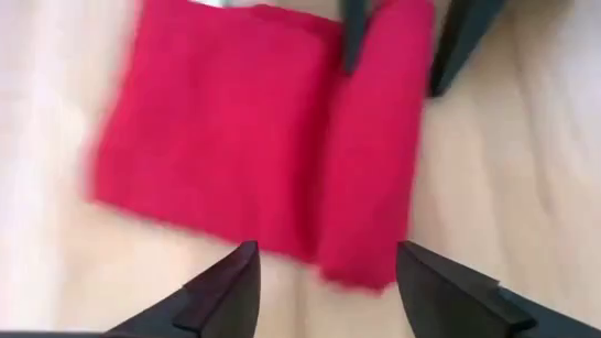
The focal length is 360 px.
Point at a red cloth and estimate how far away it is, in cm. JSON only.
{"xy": [257, 149], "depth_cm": 16.9}
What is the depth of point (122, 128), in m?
0.174
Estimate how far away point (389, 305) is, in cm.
15.7
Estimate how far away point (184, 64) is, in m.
0.180
